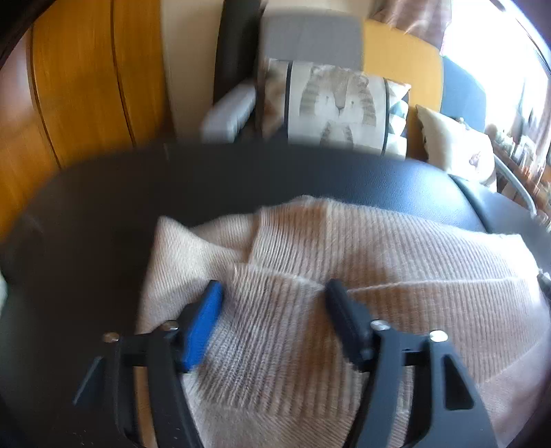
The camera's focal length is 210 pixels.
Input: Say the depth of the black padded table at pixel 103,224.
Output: approx. 17.0 centimetres
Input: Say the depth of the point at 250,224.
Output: approx. 15.1 centimetres
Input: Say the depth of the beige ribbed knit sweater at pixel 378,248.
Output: approx. 12.1 centimetres
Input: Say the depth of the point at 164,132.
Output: approx. 92.9 centimetres
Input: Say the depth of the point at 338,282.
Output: approx. 10.3 centimetres
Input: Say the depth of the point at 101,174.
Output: approx. 24.0 centimetres
